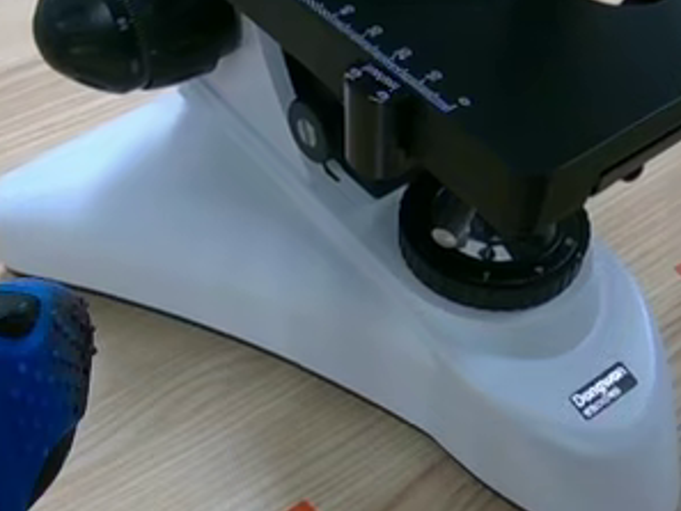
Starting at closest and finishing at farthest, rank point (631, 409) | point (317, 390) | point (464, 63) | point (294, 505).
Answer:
point (464, 63)
point (631, 409)
point (294, 505)
point (317, 390)

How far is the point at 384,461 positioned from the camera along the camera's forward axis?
335mm

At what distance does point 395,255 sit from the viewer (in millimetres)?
311

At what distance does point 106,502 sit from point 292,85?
0.17m

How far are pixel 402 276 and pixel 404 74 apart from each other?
114 mm

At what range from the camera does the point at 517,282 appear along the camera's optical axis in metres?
0.29

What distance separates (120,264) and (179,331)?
38 millimetres

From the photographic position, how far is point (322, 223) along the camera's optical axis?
332mm

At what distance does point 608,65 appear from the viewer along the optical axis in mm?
203

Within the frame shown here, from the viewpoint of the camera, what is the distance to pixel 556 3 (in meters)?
0.22

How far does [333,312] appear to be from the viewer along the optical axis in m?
0.32

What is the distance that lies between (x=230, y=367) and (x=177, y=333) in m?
0.03

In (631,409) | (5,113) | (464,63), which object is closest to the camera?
(464,63)

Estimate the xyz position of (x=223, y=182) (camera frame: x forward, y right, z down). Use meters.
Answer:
(0.358, -0.045, -0.028)

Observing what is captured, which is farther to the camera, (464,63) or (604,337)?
(604,337)

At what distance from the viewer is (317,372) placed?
1.109 feet

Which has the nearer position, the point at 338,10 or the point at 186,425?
the point at 338,10

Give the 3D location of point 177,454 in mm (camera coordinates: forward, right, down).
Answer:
(339, -62, 76)

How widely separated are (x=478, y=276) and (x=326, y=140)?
66mm

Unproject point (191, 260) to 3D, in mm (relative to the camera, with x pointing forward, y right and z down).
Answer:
(347, -56, 2)

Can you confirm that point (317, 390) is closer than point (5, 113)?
Yes

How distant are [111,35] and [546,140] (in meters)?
0.17

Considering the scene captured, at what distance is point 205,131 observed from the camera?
0.38 m
